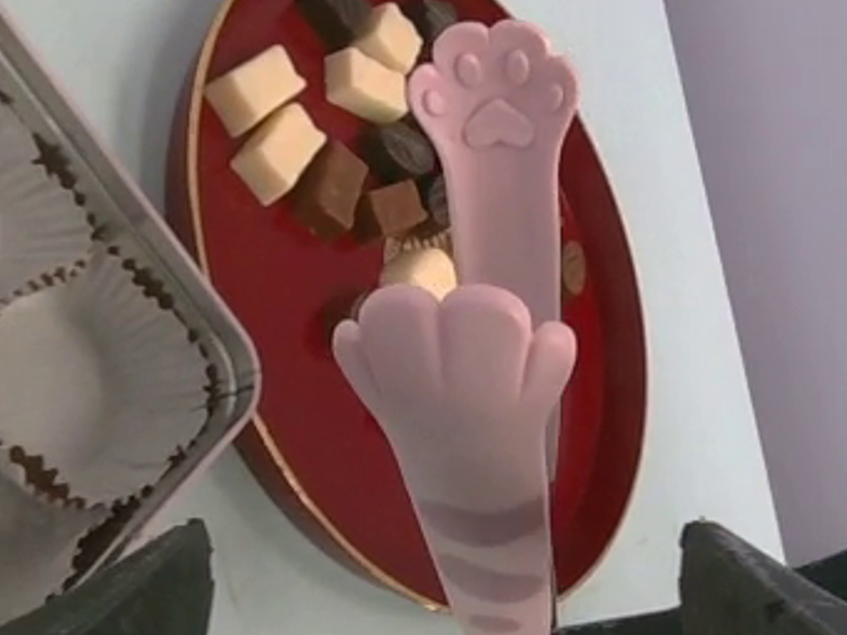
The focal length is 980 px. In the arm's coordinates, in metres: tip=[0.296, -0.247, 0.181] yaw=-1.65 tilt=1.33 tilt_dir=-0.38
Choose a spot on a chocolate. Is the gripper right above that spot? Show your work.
Chocolate: at (335, 3)
Going straight down, the gripper lands at: (439, 548)
Offset right in the picture ≈ 0.105 m, after correcting for the viewing angle (in raw pixels, the point is left of the landing spot)
Offset up in the picture ≈ 0.255 m
Picture right, in the arm's axes = (cos(yaw), sin(yaw)) = (cos(-1.65), sin(-1.65)) = (-0.079, -0.997)
Picture up, in the arm's axes = (-sin(yaw), cos(yaw)) = (0.997, -0.079)
Move = offset right * picture right + offset up * picture up = 0.105 * (-0.079, -0.997) + 0.255 * (0.997, -0.079) = (0.246, -0.125) m
New position = tip + move = (0.296, -0.247) + (0.246, -0.125) = (0.542, -0.372) m
Distance to move = sqrt(0.246^2 + (-0.125)^2) = 0.276 m
Lined up (within 0.02 m)? 0.276 >= 0.02, so no
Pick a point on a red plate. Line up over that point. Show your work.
Red plate: at (312, 444)
Going straight down, the gripper lands at: (439, 548)
Offset right in the picture ≈ 0.122 m, after correcting for the viewing angle (in raw pixels, the point is left of the landing spot)
Offset up in the picture ≈ 0.078 m
Picture right, in the arm's axes = (cos(yaw), sin(yaw)) = (cos(-1.65), sin(-1.65)) = (-0.079, -0.997)
Picture up, in the arm's axes = (-sin(yaw), cos(yaw)) = (0.997, -0.079)
Move = offset right * picture right + offset up * picture up = 0.122 * (-0.079, -0.997) + 0.078 * (0.997, -0.079) = (0.068, -0.128) m
New position = tip + move = (0.296, -0.247) + (0.068, -0.128) = (0.364, -0.375) m
Distance to move = sqrt(0.068^2 + (-0.128)^2) = 0.145 m
Lined up before the move (within 0.02 m)? 0.145 >= 0.02, so no
